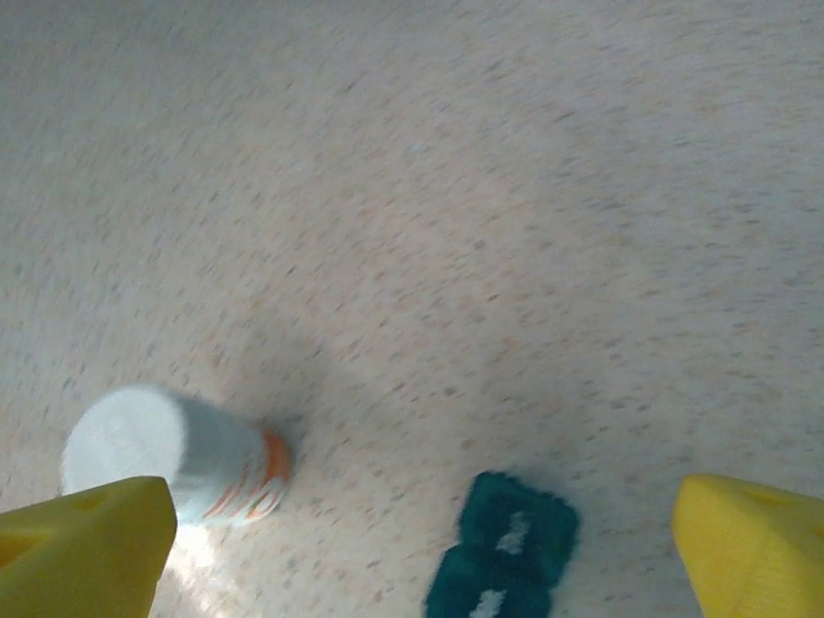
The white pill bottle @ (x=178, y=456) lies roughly 0.089 meters from the fingertips.
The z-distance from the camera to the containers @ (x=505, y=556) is 0.177 meters.
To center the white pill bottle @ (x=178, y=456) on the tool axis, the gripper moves 0.071 meters left and 0.030 meters down.
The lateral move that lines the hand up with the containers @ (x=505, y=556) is 0.031 meters right.
